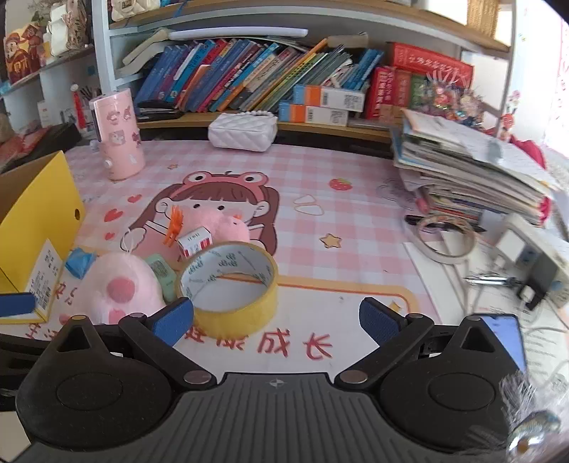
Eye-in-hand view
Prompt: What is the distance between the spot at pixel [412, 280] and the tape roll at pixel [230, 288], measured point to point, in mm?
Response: Approx. 196 mm.

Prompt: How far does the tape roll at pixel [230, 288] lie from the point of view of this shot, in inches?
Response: Approx. 10.1 in.

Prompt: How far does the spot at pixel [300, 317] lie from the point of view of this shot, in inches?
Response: Approx. 9.2 in.

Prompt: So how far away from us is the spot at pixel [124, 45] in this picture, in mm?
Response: Approx. 475 mm.

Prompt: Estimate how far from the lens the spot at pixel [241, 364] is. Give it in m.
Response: Approx. 0.199 m.

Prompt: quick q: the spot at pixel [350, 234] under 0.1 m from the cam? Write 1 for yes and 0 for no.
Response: 0

